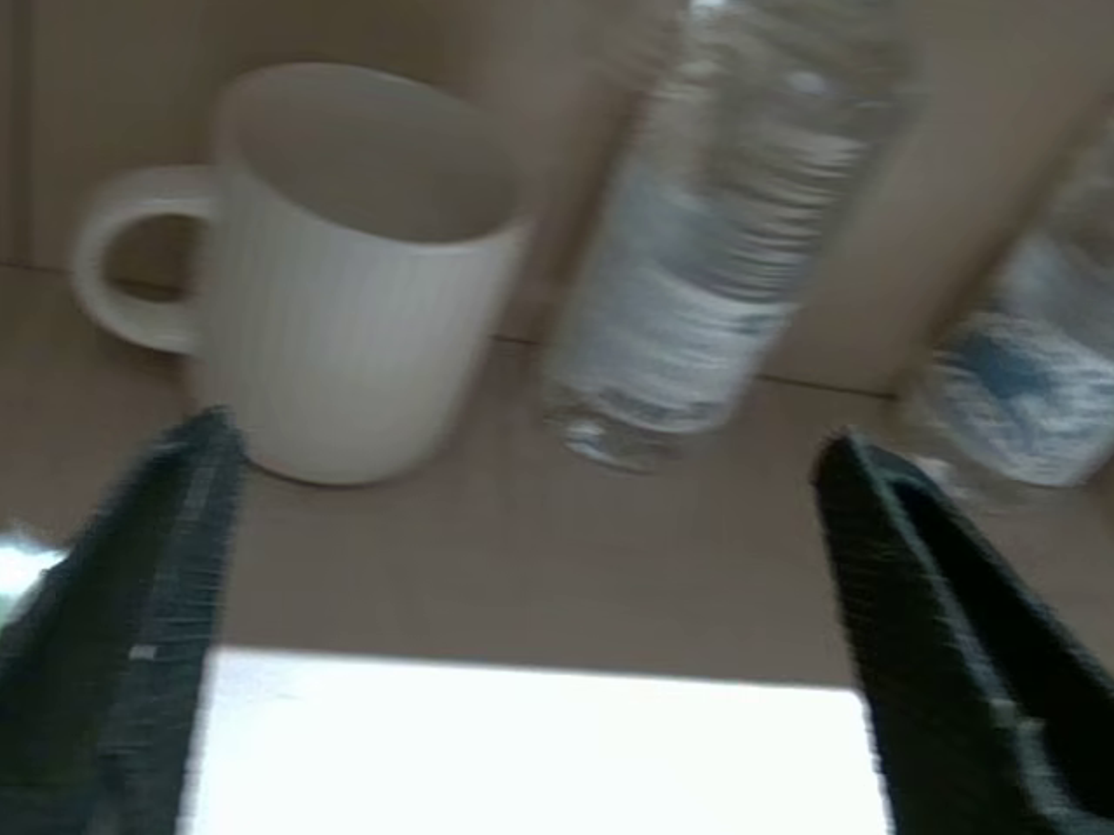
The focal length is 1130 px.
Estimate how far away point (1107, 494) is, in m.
0.478
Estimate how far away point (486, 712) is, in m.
0.327
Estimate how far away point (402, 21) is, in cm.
35.7
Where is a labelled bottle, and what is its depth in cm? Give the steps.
Position in the image: (775, 113)
Edge pixels: (641, 120), (848, 208)
Span in the image = √((848 − 641)² + (208 − 120)²) = 225 px
Real span ≈ 6.8 cm
Distance from the camera = focal length × real span / span in the image = 1130 × 6.8 / 225 = 34.2 cm
